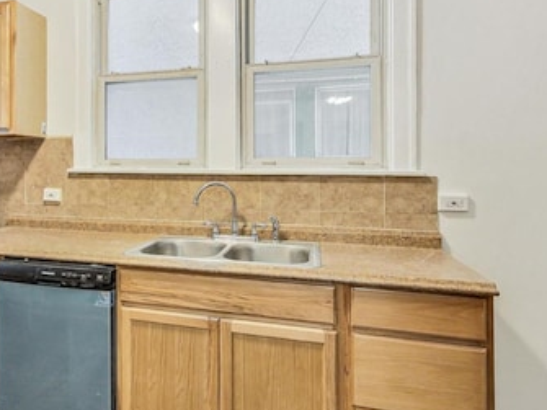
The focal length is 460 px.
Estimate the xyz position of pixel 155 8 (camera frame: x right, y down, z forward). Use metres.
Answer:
(-0.69, -1.16, 2.54)

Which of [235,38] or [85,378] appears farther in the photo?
[235,38]

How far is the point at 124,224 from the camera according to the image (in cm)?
252

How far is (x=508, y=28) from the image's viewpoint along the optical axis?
224 cm

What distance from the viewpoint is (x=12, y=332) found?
1.93 m

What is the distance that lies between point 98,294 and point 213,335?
508 millimetres

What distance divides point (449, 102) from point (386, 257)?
2.63 feet

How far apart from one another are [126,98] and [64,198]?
0.72m

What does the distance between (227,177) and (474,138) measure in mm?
1153

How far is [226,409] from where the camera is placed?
1.85 m

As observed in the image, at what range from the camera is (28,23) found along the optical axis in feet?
7.85

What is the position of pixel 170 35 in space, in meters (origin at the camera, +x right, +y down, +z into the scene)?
(-0.60, -0.99, 2.54)

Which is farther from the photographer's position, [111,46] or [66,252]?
[111,46]

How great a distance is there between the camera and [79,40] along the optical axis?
2509mm

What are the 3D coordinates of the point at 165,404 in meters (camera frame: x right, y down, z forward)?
(-0.45, 0.81, 1.89)

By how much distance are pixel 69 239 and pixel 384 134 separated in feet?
5.55

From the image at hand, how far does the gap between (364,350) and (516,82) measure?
4.53 ft

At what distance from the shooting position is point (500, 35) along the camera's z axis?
88.6 inches

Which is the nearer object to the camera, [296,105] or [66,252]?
[66,252]

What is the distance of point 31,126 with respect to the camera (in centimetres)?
246

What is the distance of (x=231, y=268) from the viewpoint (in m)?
1.79
